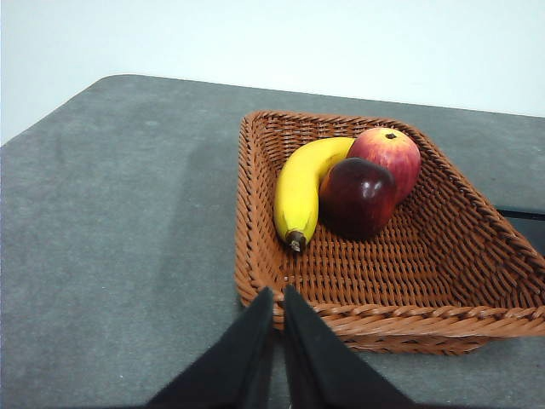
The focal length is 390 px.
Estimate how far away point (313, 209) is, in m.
0.30
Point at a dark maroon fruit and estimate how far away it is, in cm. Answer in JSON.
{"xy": [358, 196], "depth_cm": 30.2}
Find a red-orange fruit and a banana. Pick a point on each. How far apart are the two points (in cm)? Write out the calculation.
Red-orange fruit: pixel (388, 153), depth ≈ 33.8 cm
Banana: pixel (302, 188), depth ≈ 31.4 cm
Gap across the image ≈ 8.3 cm
Depth gap = 33.8 − 31.4 = 2.4 cm
Straight-line distance = √(gap across the image² + depth gap²) = √(8.3² + 2.4²) = 8.6 cm
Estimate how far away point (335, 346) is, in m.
0.09
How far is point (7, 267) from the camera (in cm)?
28.0
